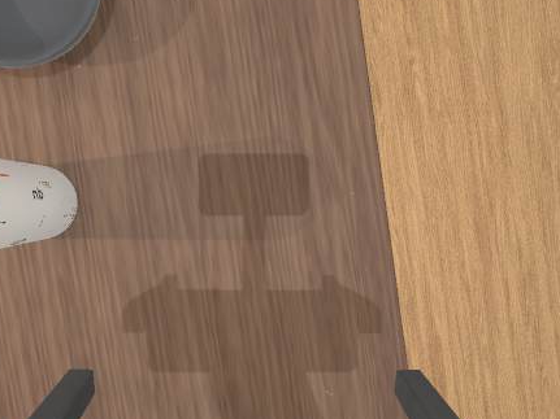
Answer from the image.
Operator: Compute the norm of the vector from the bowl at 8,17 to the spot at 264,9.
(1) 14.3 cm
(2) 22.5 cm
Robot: (2)
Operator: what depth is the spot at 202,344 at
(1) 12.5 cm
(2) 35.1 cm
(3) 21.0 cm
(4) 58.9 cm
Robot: (2)
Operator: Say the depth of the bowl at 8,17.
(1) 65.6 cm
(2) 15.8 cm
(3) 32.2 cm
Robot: (3)
